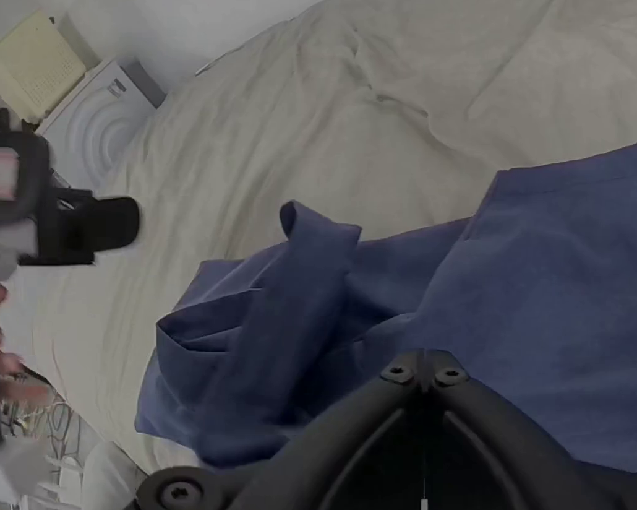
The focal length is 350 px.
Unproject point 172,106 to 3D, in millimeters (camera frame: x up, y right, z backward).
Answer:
(463, -518, -1077)

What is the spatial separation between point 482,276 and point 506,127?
145 millimetres

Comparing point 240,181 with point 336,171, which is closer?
point 336,171

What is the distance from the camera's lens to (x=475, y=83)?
25.9 cm

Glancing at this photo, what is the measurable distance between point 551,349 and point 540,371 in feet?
0.034

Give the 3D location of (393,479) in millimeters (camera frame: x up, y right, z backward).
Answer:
(-56, 14, -77)

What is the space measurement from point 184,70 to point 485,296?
66.59 inches

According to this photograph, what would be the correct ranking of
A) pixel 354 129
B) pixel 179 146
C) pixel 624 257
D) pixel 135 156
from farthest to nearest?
pixel 135 156 → pixel 179 146 → pixel 354 129 → pixel 624 257

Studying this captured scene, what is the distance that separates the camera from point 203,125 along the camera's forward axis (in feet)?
2.154

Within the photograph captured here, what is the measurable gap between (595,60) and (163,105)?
4.565 feet

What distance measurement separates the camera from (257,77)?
65.5 centimetres

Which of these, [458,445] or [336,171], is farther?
[336,171]

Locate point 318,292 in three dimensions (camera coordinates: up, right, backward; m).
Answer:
(-0.019, -0.001, -0.179)

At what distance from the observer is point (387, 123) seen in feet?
1.018

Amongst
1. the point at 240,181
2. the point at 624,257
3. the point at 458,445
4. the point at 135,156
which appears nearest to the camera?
the point at 458,445

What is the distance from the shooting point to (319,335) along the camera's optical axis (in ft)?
0.583

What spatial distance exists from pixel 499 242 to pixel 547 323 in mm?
46

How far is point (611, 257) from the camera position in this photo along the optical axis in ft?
0.378

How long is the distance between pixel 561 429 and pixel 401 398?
7.4cm

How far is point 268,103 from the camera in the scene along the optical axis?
51.3 centimetres

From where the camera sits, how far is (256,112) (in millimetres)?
519

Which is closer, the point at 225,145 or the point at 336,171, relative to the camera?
the point at 336,171

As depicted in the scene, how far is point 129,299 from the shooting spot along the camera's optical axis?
452 mm
